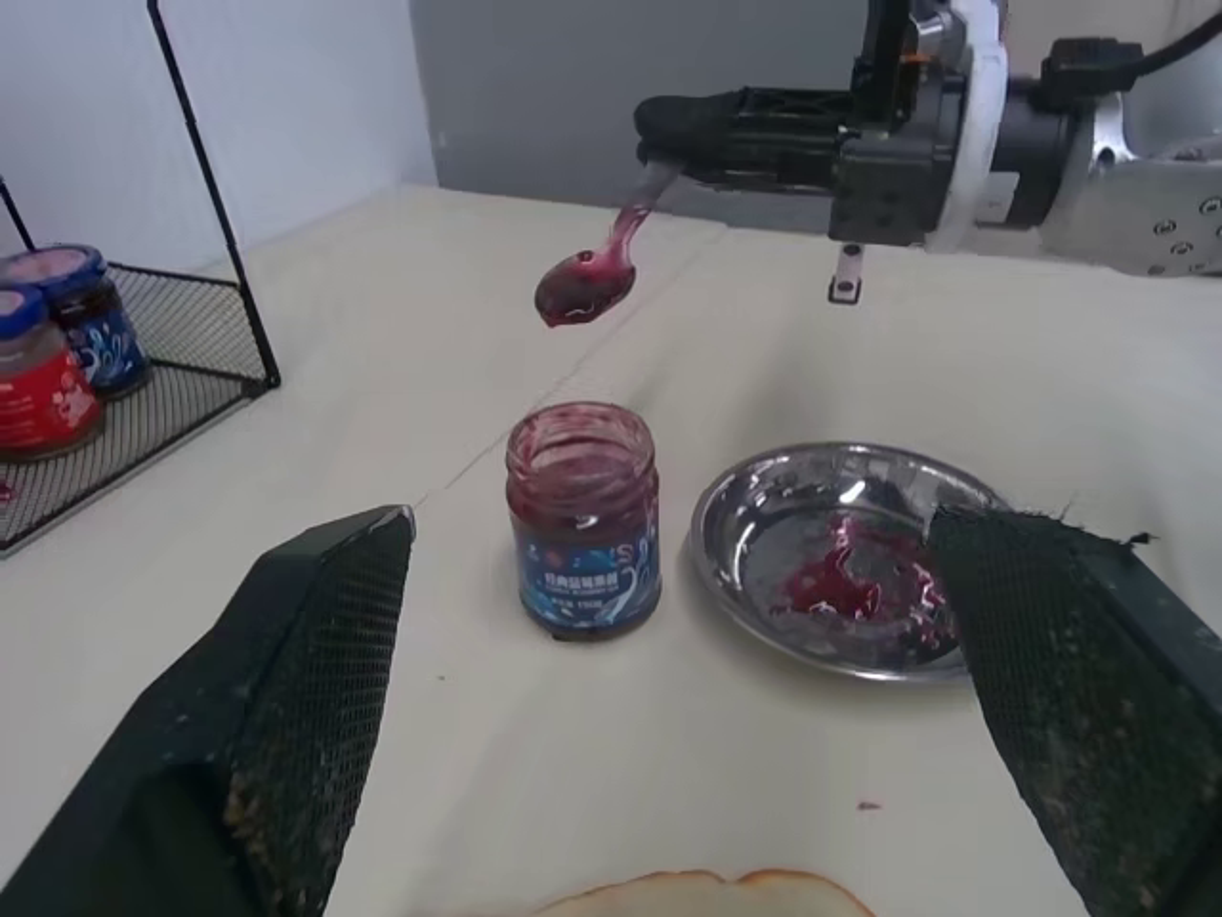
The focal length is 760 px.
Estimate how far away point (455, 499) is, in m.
0.367
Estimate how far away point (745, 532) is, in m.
0.325
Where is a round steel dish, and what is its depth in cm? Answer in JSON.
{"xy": [778, 514], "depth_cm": 33.4}
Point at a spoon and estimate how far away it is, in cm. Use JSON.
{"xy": [579, 291], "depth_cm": 27.6}
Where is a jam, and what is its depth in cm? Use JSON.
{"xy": [583, 476], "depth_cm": 25.0}
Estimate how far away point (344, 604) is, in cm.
7.8
